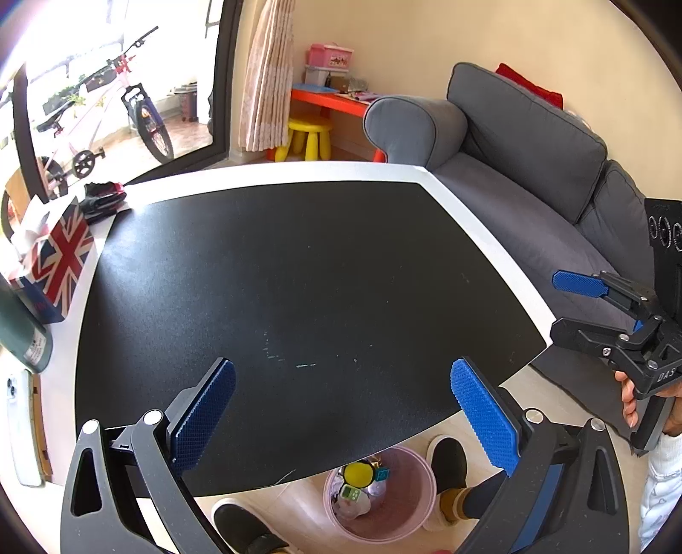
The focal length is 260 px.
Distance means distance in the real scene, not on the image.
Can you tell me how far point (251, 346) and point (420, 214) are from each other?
380mm

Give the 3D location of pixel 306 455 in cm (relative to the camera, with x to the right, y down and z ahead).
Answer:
(-3.3, 14.3, 19.2)

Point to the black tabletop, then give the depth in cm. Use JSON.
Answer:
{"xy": [299, 273], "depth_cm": 32.0}

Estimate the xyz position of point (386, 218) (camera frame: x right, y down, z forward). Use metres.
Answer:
(0.072, -0.121, 0.433)

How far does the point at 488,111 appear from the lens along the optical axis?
2.563ft

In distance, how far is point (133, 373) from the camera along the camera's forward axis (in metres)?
0.193

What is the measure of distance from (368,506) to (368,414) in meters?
0.468

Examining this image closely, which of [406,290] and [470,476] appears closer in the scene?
[406,290]

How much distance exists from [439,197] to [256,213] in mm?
391

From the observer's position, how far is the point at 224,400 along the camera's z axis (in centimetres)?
9.3

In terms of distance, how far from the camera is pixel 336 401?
0.753ft

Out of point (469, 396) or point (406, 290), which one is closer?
point (469, 396)

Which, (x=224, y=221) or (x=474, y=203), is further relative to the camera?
(x=474, y=203)

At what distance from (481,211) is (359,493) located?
2.532ft

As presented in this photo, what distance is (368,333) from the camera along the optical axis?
0.284 metres

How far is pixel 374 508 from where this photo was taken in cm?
47.4

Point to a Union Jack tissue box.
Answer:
(56, 264)

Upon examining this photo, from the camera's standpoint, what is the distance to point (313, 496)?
48.3 centimetres

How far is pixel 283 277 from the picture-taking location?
0.310 metres
